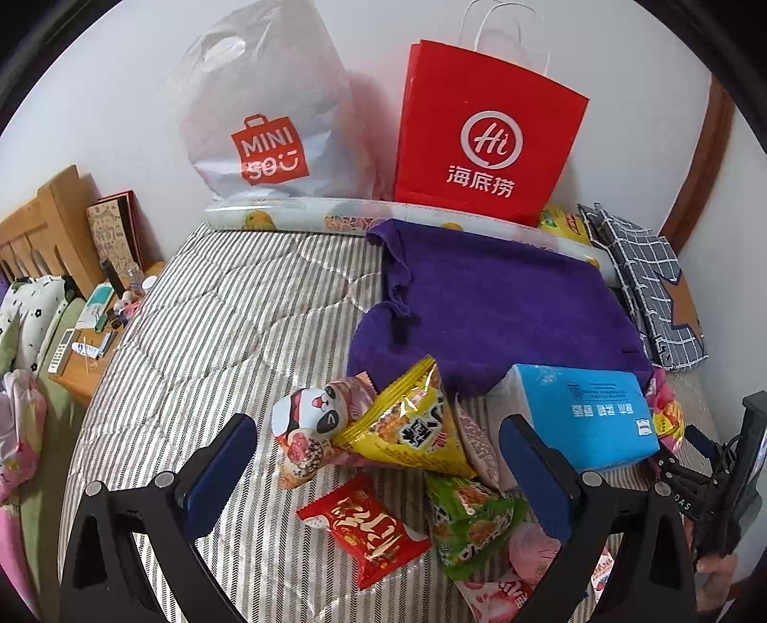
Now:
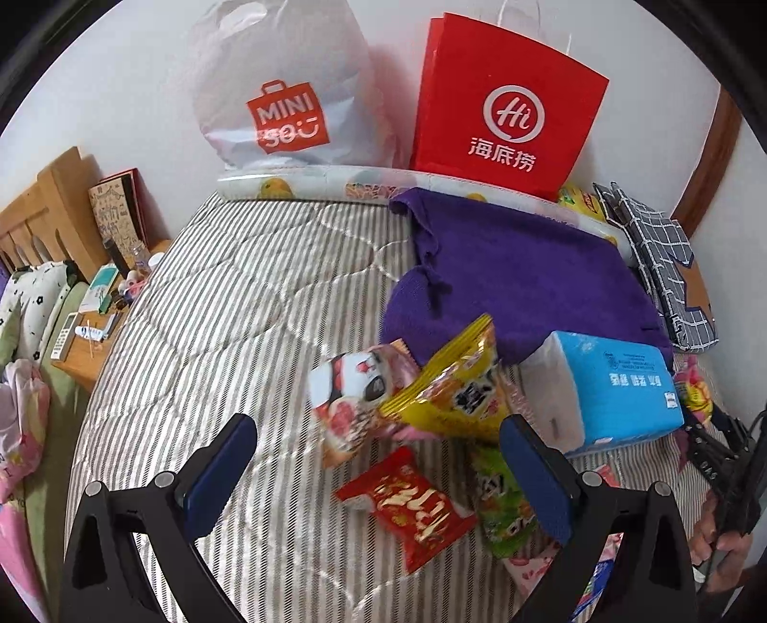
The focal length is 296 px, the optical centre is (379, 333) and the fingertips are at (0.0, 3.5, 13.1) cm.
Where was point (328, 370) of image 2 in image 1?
[288, 403]
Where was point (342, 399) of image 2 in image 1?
[299, 430]
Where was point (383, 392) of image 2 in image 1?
[336, 424]
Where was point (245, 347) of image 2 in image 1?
[224, 375]
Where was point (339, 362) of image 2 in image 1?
[298, 396]
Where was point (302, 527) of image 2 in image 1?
[269, 541]
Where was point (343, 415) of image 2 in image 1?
[299, 444]
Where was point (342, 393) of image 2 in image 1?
[298, 425]
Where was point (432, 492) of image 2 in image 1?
[384, 516]
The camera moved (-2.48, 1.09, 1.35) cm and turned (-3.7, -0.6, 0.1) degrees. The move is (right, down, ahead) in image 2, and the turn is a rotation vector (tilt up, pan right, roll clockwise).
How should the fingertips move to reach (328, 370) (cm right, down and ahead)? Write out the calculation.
Match in image 1: (288, 403)
Lens distortion: too large to triangulate
Depth ≈ 15.6 cm
Right of the camera = (x − centre x) × depth / focal length = (328 − 379) × 15.6 / 296 = -2.7 cm
Down from the camera = (y − centre y) × depth / focal length = (370 − 333) × 15.6 / 296 = 1.9 cm
Offset = (right, down, depth) − fingertips = (-2.7, 1.9, 15.6) − (0.0, 3.5, 13.1) = (-2.7, -1.6, 2.5) cm
Would the fingertips close on that exact spot? no
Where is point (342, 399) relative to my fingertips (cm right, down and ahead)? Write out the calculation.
Match in image 1: (299, 430)
Lens distortion: too large to triangulate
Depth ≈ 14.2 cm
Right of the camera = (x − centre x) × depth / focal length = (342 − 379) × 14.2 / 296 = -1.8 cm
Down from the camera = (y − centre y) × depth / focal length = (399 − 333) × 14.2 / 296 = 3.2 cm
Offset = (right, down, depth) − fingertips = (-1.8, 3.2, 14.2) − (0.0, 3.5, 13.1) = (-1.8, -0.3, 1.1) cm
Would the fingertips close on that exact spot? maybe
